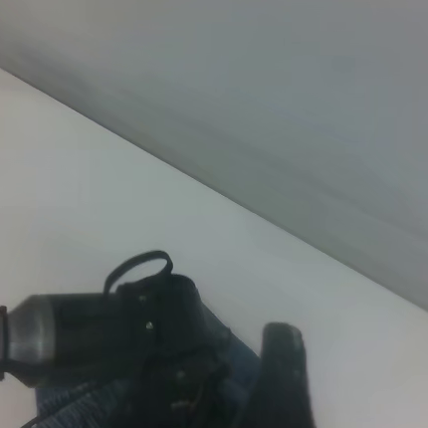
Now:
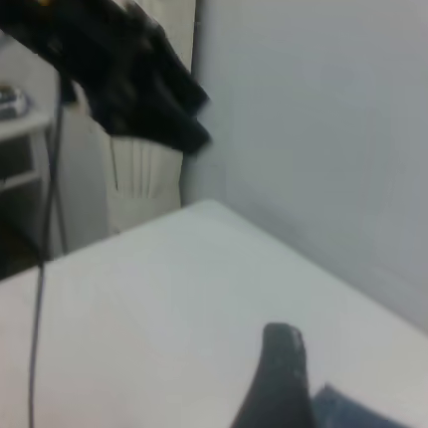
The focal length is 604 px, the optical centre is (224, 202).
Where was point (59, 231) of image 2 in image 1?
out of view
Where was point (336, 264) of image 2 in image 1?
[132, 125]
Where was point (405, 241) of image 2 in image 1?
[197, 96]
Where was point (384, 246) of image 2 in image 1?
[176, 103]
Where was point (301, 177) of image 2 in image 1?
[63, 23]
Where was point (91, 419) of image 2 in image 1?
out of view
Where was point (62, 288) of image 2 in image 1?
out of view
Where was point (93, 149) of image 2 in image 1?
out of view
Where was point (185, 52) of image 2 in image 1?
out of view
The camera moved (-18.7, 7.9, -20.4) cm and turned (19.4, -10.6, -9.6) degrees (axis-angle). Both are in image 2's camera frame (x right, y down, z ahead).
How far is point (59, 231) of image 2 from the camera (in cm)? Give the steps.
Match in image 1: out of view, so can't triangulate
Depth ≈ 217.1 cm
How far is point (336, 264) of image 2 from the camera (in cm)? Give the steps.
Match in image 1: (132, 125)
Lens distortion: small
Without the rotation = (132, 125) rotated by (-19.4, 10.6, 9.6) degrees = (241, 326)
Disparity in x = 241 − 336 = -95 px
Pixels from centre = 241 − 224 = 17 px
Depth = (focal length × move right − pixels from centre × move ahead) ÷ disparity = (604 × (-18.7) − 17 × (-20.4)) ÷ (-95) = (-11294.8 − (-346.8)) ÷ (-95) = -10948 ÷ (-95) = 115.2 cm
